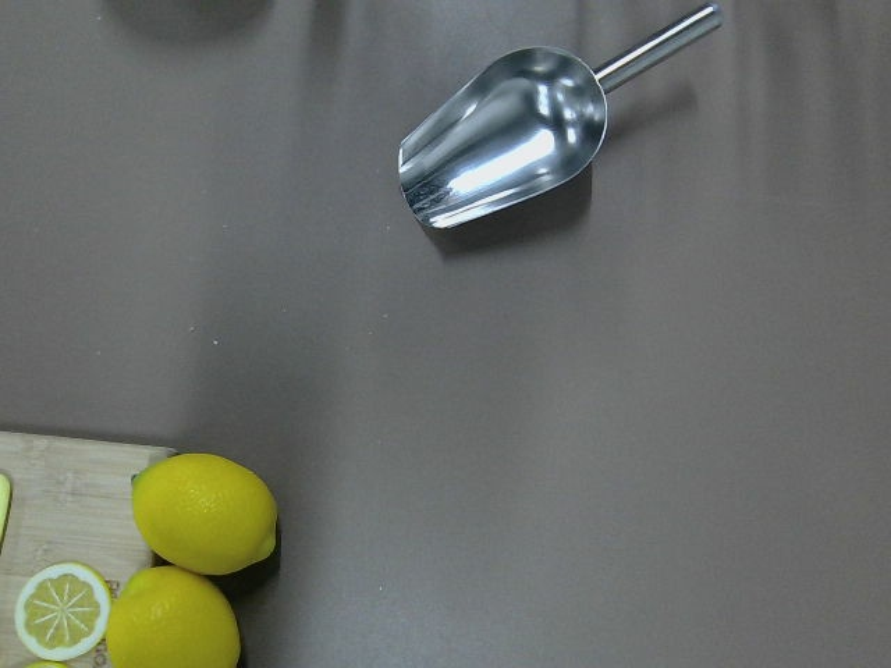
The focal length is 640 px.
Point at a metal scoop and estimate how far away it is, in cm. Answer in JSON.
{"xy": [524, 125], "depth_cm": 44.5}
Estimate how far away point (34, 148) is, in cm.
46.1
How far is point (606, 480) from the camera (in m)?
0.437
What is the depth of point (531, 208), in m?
0.462
